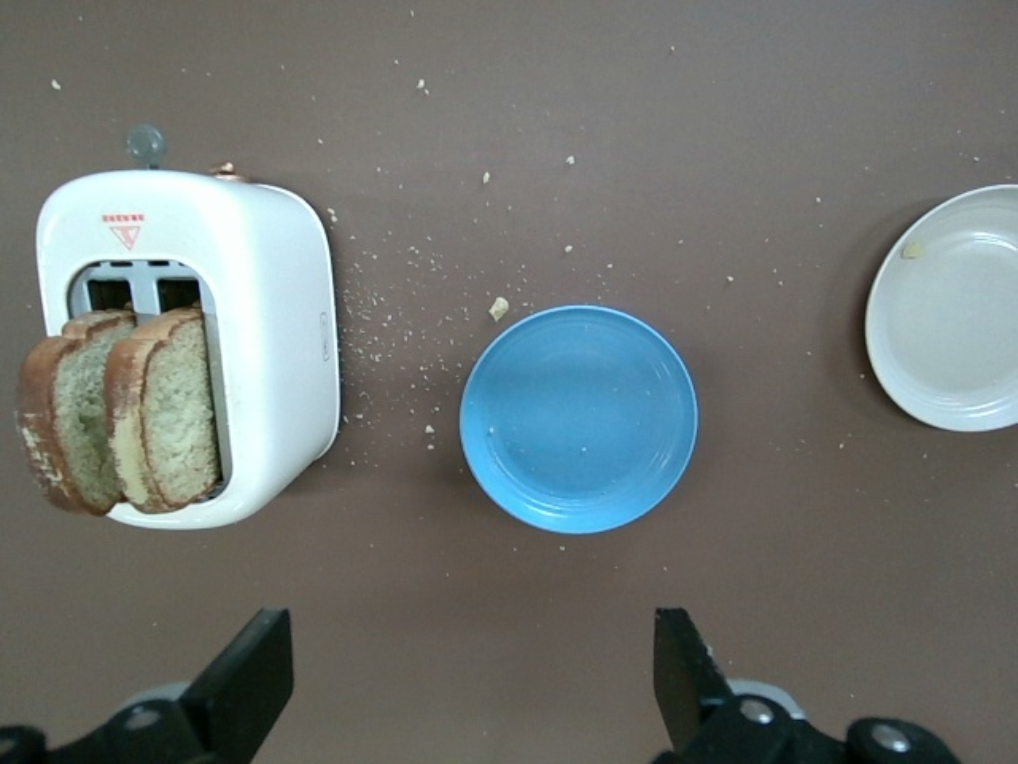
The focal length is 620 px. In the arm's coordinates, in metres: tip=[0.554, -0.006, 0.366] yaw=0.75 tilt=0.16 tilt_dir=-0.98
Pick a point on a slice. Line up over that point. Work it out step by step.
Slice: at (61, 409)
Where the gripper would land: (512, 355)
Offset right in the image ~ -0.224 m
Offset up in the image ~ 0.018 m (as if seen from straight overhead; perspective puts the point's pixel below the landing spot)
Image right, in the arm's axes = (cos(yaw), sin(yaw)) = (cos(0.75), sin(0.75)) = (0.732, 0.682)
Image up, in the arm's axes = (-sin(yaw), cos(yaw)) = (-0.682, 0.732)
Move = offset right * image right + offset up * image up = -0.224 * (0.732, 0.682) + 0.018 * (-0.682, 0.732) = (-0.176, -0.140) m
New position = tip + move = (0.554, -0.006) + (-0.176, -0.140) = (0.378, -0.146) m
Distance to move = sqrt((-0.176)**2 + (-0.140)**2) = 0.225 m
Lined up before moving (within 0.02 m)? 0.225 >= 0.02, so no
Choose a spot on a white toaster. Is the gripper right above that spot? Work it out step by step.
White toaster: at (153, 239)
Where the gripper would land: (512, 355)
Offset right in the image ~ -0.200 m
Offset up in the image ~ 0.100 m
Image right, in the arm's axes = (cos(yaw), sin(yaw)) = (cos(0.75), sin(0.75)) = (0.732, 0.682)
Image up, in the arm's axes = (-sin(yaw), cos(yaw)) = (-0.682, 0.732)
Move = offset right * image right + offset up * image up = -0.200 * (0.732, 0.682) + 0.100 * (-0.682, 0.732) = (-0.215, -0.063) m
New position = tip + move = (0.554, -0.006) + (-0.215, -0.063) = (0.339, -0.069) m
Distance to move = sqrt((-0.215)**2 + (-0.063)**2) = 0.224 m
Lined up (within 0.02 m)? 0.224 >= 0.02, so no
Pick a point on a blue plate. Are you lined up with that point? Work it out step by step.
Blue plate: at (578, 413)
Where the gripper would land: (512, 355)
Offset right in the image ~ 0.056 m
Offset up in the image ~ -0.052 m
Image right, in the arm's axes = (cos(yaw), sin(yaw)) = (cos(0.75), sin(0.75)) = (0.732, 0.682)
Image up, in the arm's axes = (-sin(yaw), cos(yaw)) = (-0.682, 0.732)
Move = offset right * image right + offset up * image up = 0.056 * (0.732, 0.682) + (-0.052) * (-0.682, 0.732) = (0.076, 0.000) m
New position = tip + move = (0.554, -0.006) + (0.076, 0.000) = (0.630, -0.006) m
Distance to move = sqrt(0.076**2 + 0.000**2) = 0.076 m
Lined up (within 0.02 m)? 0.076 >= 0.02, so no
